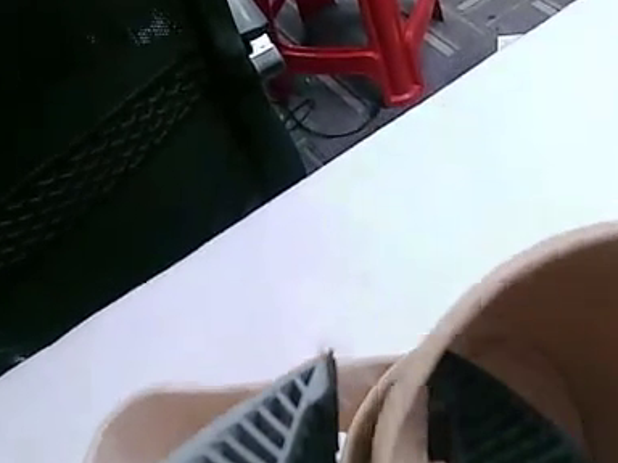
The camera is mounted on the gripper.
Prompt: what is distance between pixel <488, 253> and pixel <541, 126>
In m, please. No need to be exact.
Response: 0.10 m

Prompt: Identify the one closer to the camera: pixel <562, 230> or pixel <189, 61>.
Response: pixel <562, 230>

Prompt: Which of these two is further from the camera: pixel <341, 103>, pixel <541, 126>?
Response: pixel <341, 103>

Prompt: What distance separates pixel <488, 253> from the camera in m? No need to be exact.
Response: 0.39 m

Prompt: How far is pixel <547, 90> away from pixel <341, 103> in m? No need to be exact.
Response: 1.09 m

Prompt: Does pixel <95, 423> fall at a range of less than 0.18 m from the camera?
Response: no

